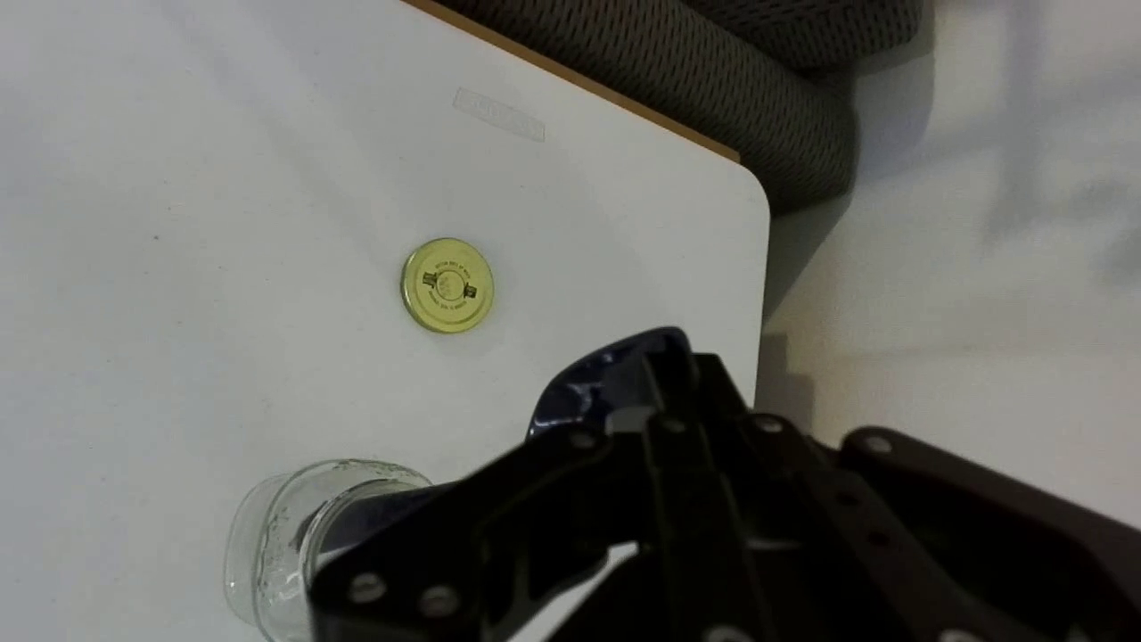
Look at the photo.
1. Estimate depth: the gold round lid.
45.2 centimetres
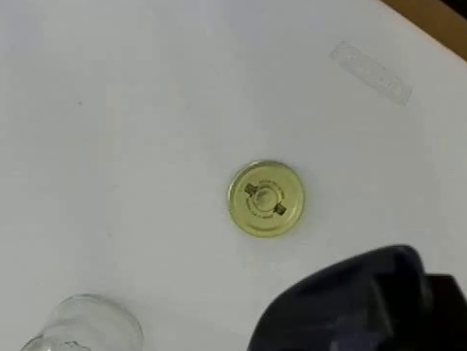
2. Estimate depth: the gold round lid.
61.8 centimetres
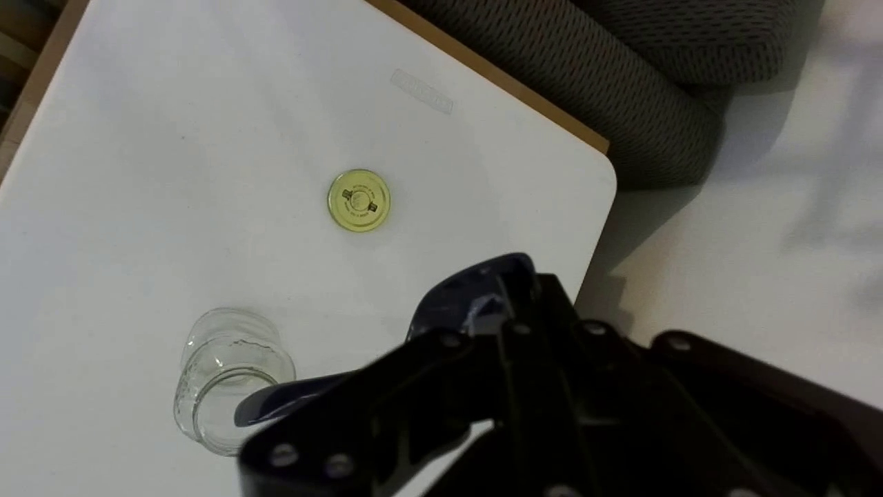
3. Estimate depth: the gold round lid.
53.4 centimetres
